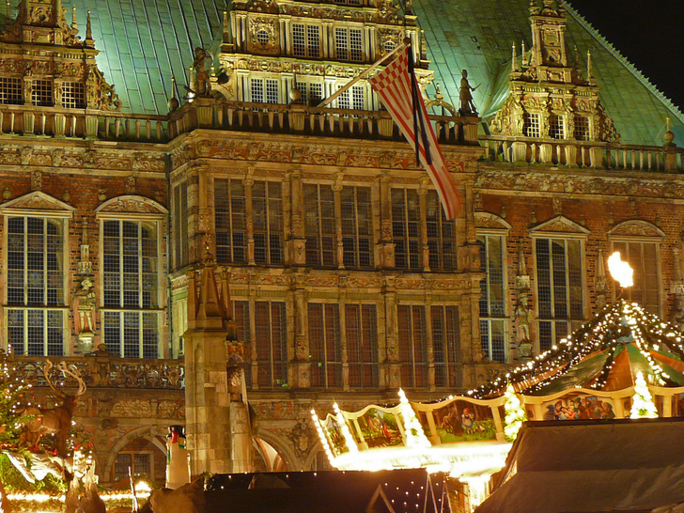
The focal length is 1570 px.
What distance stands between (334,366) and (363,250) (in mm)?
2867

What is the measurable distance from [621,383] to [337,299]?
13.8m

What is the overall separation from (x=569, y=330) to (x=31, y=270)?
13.6 metres

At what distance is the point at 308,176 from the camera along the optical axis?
120ft

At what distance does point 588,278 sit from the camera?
132ft

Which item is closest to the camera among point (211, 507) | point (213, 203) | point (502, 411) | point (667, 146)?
point (211, 507)

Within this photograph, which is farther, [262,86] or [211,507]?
[262,86]

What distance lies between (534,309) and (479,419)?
16.1m

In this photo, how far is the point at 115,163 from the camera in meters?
36.1

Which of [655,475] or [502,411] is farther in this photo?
[502,411]

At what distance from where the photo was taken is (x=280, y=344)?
35809mm

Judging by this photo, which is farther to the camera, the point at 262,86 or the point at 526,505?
the point at 262,86

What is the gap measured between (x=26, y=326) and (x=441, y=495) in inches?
624

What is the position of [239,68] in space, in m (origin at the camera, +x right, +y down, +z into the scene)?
(-2.45, -4.49, 37.30)

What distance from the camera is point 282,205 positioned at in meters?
36.3

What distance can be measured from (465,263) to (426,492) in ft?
57.7

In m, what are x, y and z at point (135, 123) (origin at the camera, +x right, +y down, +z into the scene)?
(-4.83, -3.12, 36.60)

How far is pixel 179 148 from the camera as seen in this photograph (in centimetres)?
3593

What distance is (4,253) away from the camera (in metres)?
34.9

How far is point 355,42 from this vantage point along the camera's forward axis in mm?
38646

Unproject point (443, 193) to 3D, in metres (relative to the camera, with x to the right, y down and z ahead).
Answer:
(1.87, -1.17, 29.03)

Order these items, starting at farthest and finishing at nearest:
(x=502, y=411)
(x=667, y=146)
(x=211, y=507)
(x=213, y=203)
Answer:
(x=667, y=146) → (x=213, y=203) → (x=502, y=411) → (x=211, y=507)

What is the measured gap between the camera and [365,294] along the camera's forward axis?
121 ft
